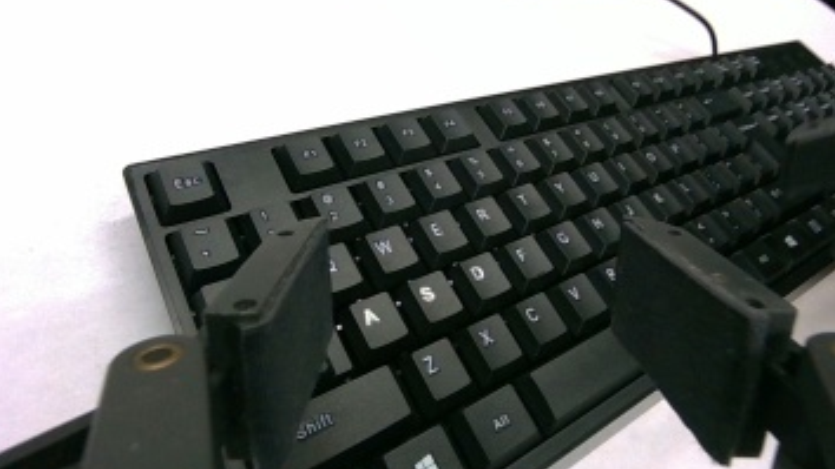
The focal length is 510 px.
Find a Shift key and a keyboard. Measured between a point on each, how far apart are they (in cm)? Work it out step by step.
Shift key: pixel (352, 418), depth ≈ 12.5 cm
Keyboard: pixel (472, 194), depth ≈ 18.1 cm
Gap in the image plane ≈ 6.6 cm
Depth gap = 18.1 - 12.5 = 5.6 cm
Total distance = √(gap in the image plane² + depth gap²) = √(6.6² + 5.6²) = 8.7 cm
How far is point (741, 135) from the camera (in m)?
0.254
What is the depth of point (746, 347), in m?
0.069
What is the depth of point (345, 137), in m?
0.174
